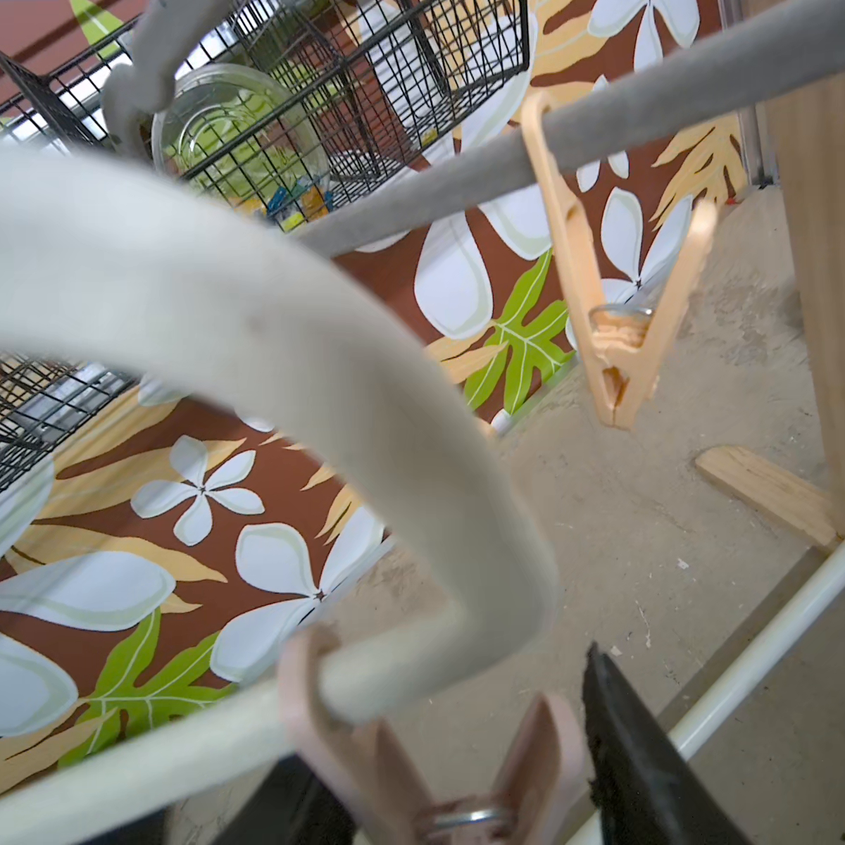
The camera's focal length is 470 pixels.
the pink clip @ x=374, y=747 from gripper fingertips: 36 millimetres
